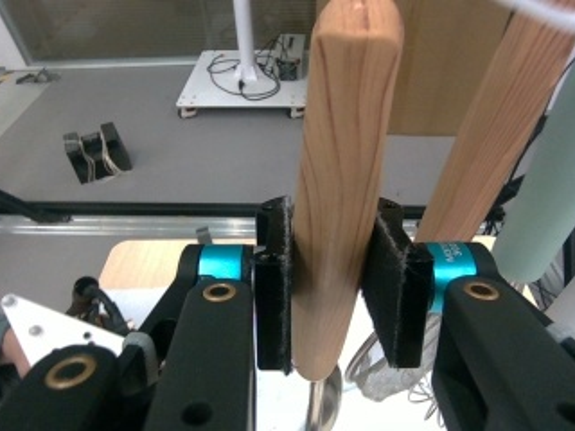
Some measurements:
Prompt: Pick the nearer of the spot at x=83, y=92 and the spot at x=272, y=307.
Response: the spot at x=272, y=307

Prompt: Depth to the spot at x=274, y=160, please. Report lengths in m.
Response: about 1.70 metres

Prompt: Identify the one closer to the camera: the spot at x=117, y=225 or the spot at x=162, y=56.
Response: the spot at x=117, y=225

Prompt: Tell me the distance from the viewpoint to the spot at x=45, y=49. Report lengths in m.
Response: about 2.41 metres

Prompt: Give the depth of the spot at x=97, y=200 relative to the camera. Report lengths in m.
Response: about 1.56 metres

